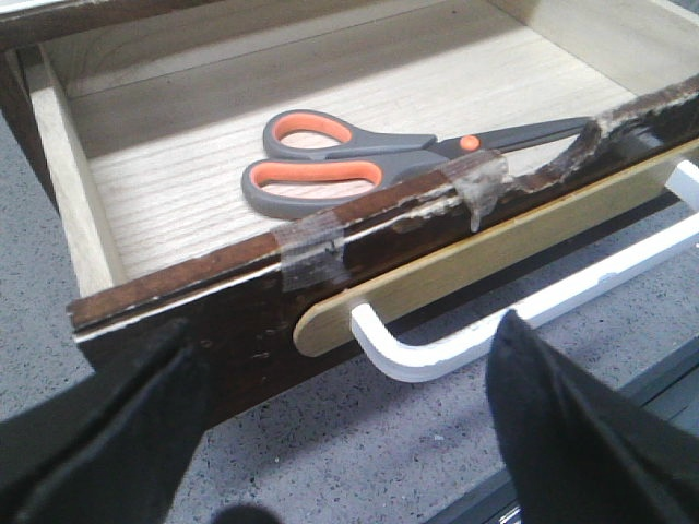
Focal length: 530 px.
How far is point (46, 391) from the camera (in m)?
0.327
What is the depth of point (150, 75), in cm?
34.0
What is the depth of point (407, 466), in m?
0.290
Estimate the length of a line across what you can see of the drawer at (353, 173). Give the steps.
Physical size ≈ 20.7 cm
Edges: (69, 244), (660, 98)
Apparent size = √((660 − 69)² + (244 − 98)²) = 609 px
